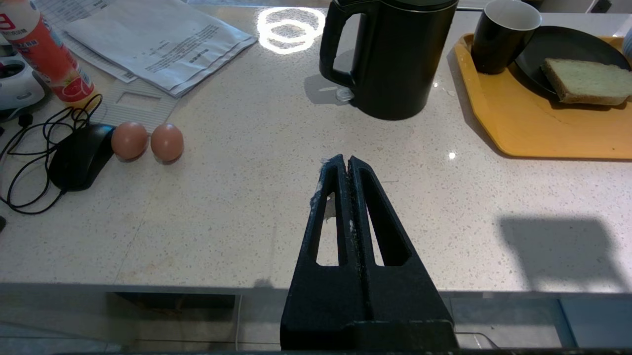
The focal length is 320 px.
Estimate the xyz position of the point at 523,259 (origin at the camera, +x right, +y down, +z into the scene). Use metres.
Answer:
(0.268, 0.104, 0.399)

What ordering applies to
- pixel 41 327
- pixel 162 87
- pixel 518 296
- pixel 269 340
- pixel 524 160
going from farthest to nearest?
pixel 269 340 → pixel 41 327 → pixel 162 87 → pixel 524 160 → pixel 518 296

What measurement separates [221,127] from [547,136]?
1.751 ft

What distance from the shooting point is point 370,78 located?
47.7 cm

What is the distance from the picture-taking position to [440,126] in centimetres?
52.1

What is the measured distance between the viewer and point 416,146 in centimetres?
49.9

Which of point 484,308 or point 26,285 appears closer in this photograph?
point 26,285

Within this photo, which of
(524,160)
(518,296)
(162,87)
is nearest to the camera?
(518,296)

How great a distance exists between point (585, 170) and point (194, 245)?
581 mm

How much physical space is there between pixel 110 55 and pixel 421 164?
0.616 meters

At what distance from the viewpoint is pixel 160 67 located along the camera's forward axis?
1.948 feet

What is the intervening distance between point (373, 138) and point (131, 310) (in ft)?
3.672

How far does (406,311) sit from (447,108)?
53.9 cm

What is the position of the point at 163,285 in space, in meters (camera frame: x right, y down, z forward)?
(-0.187, 0.132, 0.386)

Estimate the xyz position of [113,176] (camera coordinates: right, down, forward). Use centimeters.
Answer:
(-30.3, -0.4, 47.3)

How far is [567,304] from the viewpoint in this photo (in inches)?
42.23

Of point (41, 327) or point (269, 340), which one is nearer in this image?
point (41, 327)

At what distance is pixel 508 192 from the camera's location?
45.3cm

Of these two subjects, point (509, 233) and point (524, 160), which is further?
point (524, 160)

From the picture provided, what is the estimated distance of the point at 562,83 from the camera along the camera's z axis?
52.6 centimetres

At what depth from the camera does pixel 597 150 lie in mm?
493

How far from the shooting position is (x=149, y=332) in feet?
3.794

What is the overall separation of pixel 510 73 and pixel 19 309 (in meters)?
1.196
